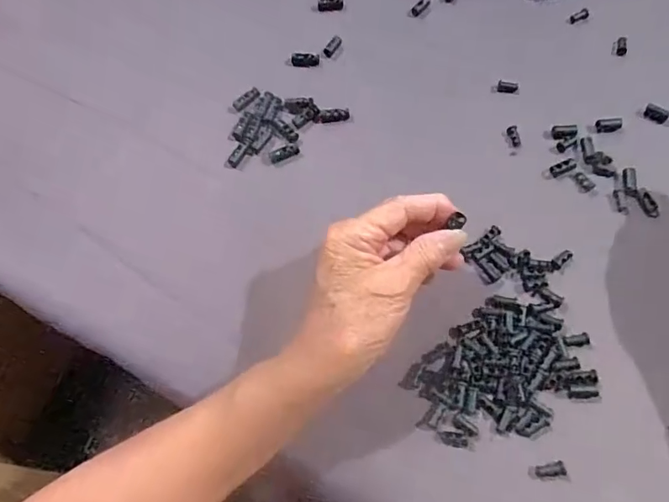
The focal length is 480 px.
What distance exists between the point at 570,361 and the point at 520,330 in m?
0.035

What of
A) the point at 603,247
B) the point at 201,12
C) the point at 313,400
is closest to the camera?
the point at 313,400

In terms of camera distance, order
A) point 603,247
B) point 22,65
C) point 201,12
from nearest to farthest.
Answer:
1. point 603,247
2. point 22,65
3. point 201,12

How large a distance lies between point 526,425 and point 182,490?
0.201 m

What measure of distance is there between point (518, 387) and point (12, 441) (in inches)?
30.86

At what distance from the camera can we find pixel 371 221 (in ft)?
0.920

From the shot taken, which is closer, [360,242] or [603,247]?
[360,242]

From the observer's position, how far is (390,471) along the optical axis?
1.097ft

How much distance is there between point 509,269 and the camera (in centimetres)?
33.6

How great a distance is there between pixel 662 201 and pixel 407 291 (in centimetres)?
22.8

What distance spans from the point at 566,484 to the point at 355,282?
0.190 meters

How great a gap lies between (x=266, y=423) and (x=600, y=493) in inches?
8.15

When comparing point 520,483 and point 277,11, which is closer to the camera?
point 520,483

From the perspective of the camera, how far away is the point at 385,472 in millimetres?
334

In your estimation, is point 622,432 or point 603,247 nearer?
point 622,432

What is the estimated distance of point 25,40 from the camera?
18.19 inches

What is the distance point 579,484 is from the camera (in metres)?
0.295

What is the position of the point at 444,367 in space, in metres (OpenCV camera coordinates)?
(0.072, 0.076, 0.310)

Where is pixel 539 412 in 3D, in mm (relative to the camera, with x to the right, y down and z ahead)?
(127, 100, 293)

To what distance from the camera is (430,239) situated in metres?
0.288

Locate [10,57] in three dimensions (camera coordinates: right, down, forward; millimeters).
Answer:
(-305, -182, 460)

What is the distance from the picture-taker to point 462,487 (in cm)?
32.4

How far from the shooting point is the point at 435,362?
312 mm
